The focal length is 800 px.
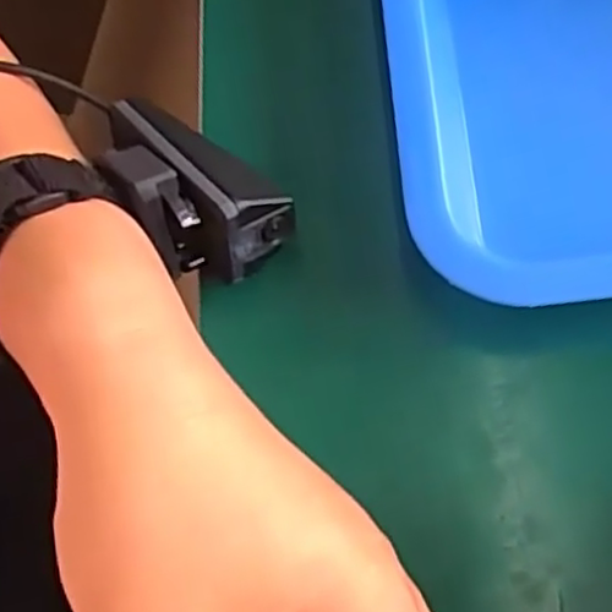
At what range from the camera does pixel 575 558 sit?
9.17 inches

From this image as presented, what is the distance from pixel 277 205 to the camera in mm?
257

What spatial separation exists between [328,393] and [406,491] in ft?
0.138

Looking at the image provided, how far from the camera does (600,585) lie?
0.752ft

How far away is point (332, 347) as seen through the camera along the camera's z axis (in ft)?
0.898

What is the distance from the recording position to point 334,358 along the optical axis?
0.273 meters

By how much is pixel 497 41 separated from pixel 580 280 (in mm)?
128

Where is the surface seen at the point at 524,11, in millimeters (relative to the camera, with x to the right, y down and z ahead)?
(87, -117, 306)

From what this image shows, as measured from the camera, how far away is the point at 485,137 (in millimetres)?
306

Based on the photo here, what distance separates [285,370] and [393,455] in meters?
0.047

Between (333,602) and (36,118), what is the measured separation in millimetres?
207

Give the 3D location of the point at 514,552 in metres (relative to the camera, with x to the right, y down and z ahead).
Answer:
(0.064, 0.075, 0.238)

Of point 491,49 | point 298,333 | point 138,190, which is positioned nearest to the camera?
point 138,190

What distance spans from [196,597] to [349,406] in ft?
0.338

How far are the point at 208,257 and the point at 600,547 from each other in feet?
0.495

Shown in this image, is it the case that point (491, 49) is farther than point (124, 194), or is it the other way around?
point (491, 49)

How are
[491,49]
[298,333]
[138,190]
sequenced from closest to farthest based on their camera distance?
[138,190] < [298,333] < [491,49]

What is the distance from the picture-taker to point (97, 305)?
208mm

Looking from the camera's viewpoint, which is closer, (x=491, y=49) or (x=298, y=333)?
(x=298, y=333)

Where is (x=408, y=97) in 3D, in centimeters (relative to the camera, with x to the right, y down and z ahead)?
(3.4, -6.9, 25.9)

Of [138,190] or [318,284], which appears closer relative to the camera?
[138,190]

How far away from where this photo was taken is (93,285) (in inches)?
8.28

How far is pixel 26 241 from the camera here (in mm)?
234
